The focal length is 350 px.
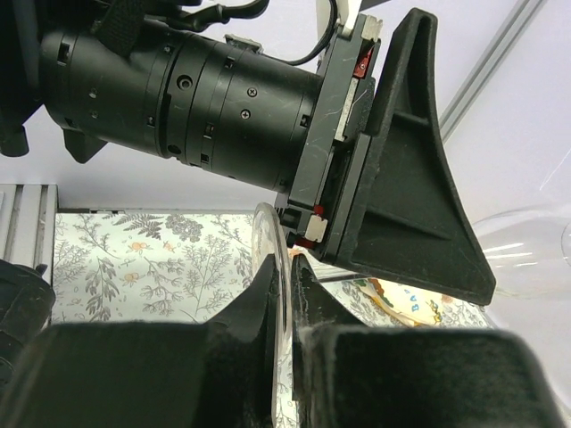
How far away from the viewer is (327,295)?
0.321 ft

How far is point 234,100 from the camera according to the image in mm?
132

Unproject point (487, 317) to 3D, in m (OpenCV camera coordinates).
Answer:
(0.389, 0.196, 0.677)

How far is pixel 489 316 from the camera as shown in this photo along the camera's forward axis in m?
0.684

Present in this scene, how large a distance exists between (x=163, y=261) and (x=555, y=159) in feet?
2.189

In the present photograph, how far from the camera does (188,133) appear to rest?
137mm

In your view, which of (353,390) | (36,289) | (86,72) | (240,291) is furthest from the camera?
(240,291)

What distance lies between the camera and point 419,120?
0.133 meters

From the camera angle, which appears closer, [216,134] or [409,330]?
[409,330]

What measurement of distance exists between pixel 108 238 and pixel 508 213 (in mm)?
702

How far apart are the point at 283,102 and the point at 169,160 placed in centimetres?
48.3

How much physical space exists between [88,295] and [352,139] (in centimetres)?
40.9

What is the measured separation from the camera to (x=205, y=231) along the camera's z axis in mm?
573

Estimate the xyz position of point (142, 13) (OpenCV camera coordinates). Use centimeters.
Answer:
(-5.4, -7.5, 12.7)

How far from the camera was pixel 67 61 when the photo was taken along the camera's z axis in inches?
5.03

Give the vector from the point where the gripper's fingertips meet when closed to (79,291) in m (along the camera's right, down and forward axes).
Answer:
(-0.251, 0.070, 0.267)

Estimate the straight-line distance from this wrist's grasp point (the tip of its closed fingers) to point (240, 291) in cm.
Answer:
37.3

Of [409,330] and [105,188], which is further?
[105,188]

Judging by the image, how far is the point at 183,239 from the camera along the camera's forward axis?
54.1cm

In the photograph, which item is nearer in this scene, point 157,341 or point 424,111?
point 157,341

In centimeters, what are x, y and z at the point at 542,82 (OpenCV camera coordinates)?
(44.9, -24.0, 61.1)

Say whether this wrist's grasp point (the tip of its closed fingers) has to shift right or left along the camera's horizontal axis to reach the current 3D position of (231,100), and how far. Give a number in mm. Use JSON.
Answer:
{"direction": "left", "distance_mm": 21}

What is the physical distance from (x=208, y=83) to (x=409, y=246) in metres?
0.101

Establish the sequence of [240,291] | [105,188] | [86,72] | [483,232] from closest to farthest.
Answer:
[86,72] < [240,291] < [105,188] < [483,232]

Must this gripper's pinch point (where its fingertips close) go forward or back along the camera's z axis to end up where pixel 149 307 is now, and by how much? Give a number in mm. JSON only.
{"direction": "forward", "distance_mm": 284}

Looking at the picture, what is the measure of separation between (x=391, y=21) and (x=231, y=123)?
1.764 feet

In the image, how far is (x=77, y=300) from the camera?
0.406 metres
